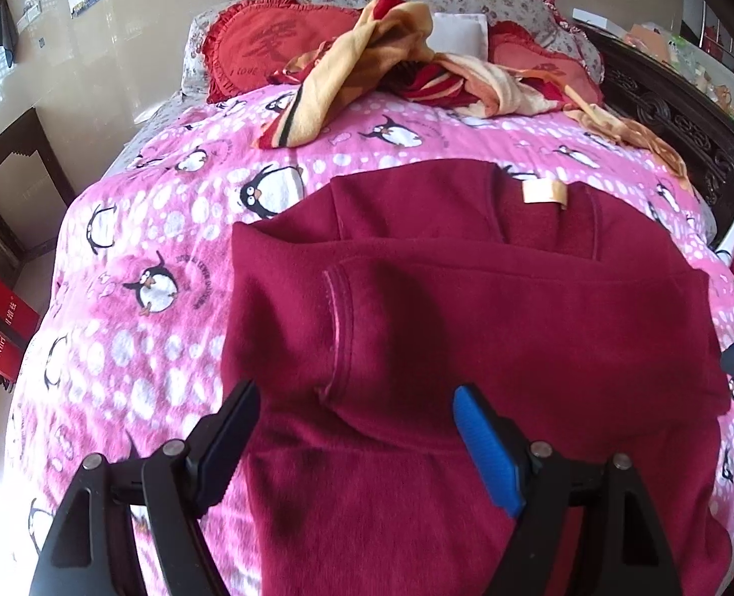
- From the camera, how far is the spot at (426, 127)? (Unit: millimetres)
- The depth is 246 mm.
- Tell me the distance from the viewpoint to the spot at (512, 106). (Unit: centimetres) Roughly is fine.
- 27 cm, roughly.
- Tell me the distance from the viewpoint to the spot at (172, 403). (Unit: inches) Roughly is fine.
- I'd estimate 6 in.
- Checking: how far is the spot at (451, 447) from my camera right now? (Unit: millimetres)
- The depth is 130 mm.
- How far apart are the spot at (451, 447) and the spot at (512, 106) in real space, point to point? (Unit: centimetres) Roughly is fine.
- It comes to 35 cm.
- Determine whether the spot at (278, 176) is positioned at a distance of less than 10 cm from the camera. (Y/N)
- N
